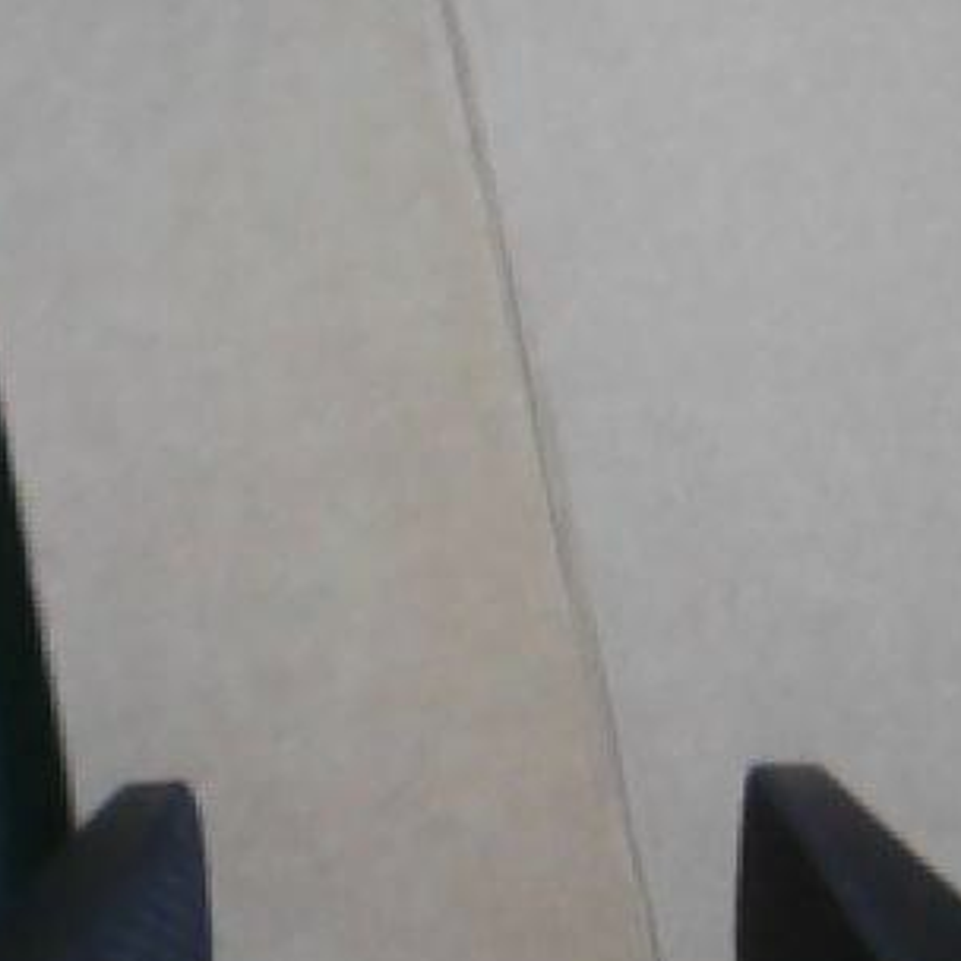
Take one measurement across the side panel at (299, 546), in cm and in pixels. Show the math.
True span ≈ 8.4 cm
Opposite edges: (43, 594), (544, 501)
Span in the image = √((544 − 43)² + (594 − 501)²) = 510 px
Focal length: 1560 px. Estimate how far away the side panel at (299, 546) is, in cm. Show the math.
Distance from the camera = focal length × true span / span in the image = 1560 × 8.4 / 510 = 25.7 cm
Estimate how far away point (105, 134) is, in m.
0.241
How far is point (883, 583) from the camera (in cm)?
29.2
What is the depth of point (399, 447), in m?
0.253
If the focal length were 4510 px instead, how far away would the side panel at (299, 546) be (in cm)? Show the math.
Distance from the camera = focal length × true span / span in the image = 4510 × 8.4 / 510 = 74.3 cm
